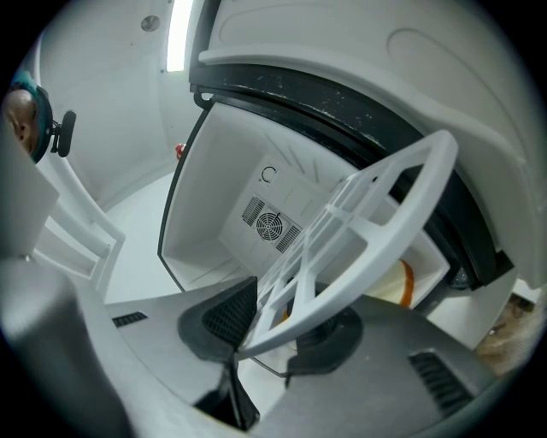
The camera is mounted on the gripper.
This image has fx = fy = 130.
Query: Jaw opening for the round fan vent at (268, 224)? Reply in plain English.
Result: Around 0.075 metres, I'd say.
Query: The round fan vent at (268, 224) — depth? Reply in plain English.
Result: Around 0.369 metres.
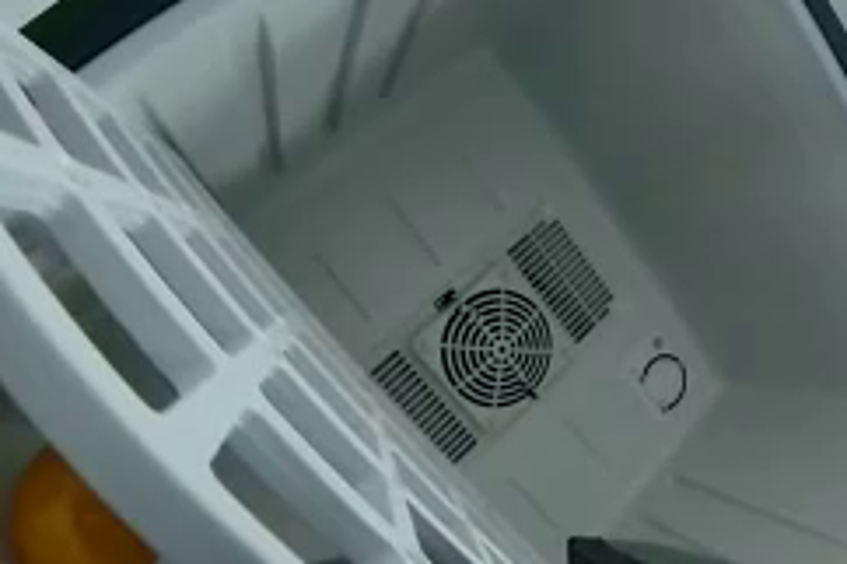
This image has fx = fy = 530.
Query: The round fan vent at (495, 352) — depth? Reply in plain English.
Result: Around 0.350 metres.
